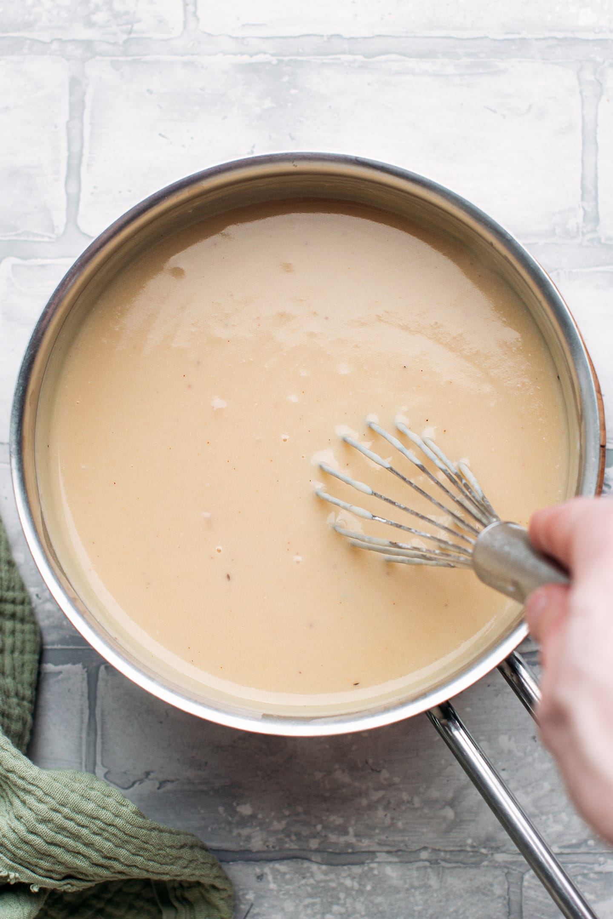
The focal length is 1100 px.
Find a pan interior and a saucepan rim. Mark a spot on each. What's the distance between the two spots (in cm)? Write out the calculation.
Pan interior: at (482, 275), depth ≈ 42.3 cm
Saucepan rim: at (299, 166), depth ≈ 40.0 cm
Offset in the image plane ≈ 7.8 cm
Depth offset = 42.3 − 40.0 = 2.3 cm
Straight-line distance = √(offset in the image plane² + depth offset²) = √(7.8² + 2.3²) = 8.1 cm
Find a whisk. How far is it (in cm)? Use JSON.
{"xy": [453, 525], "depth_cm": 41.4}
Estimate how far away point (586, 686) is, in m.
0.27
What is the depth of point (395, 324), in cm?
42.2
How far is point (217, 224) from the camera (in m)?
0.43
